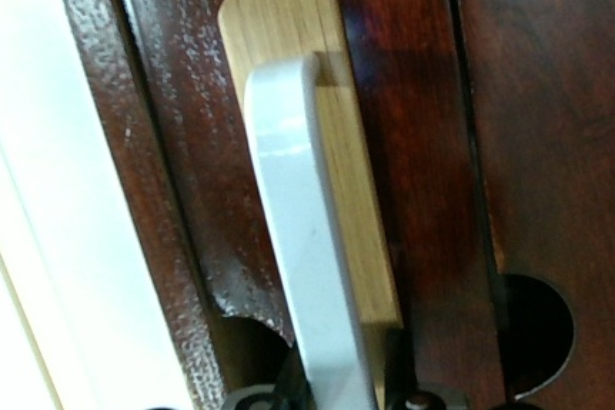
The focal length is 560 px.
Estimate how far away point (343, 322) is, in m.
0.123
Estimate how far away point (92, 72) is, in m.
0.140
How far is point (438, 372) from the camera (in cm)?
16.3
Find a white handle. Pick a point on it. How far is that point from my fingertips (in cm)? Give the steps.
Where the fingertips would meet: at (348, 332), depth ≈ 16.3 cm
White handle: at (281, 119), depth ≈ 11.5 cm
Forward = object depth - fingertip depth = 11.5 - 16.3 = -4.8 cm
Right of the fingertips ≈ -1.0 cm
Down from the fingertips ≈ -6.0 cm
Straight-line distance = √(forward² + right² + down²) = √((-4.8)² + (-1.0)² + (-6.0)²) = 7.7 cm
